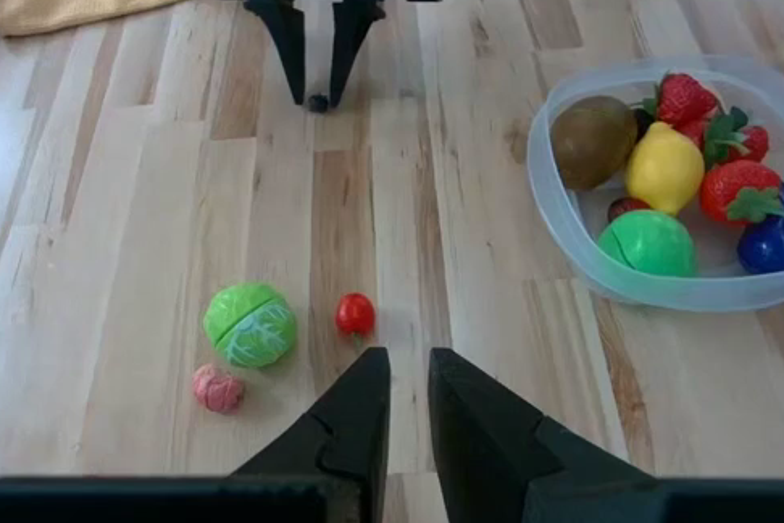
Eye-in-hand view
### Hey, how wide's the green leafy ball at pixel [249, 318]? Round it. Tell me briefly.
About 0.04 m.

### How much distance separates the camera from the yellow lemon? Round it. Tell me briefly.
Depth: 0.31 m.

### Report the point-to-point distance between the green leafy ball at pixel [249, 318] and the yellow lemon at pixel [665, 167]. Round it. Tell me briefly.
0.26 m

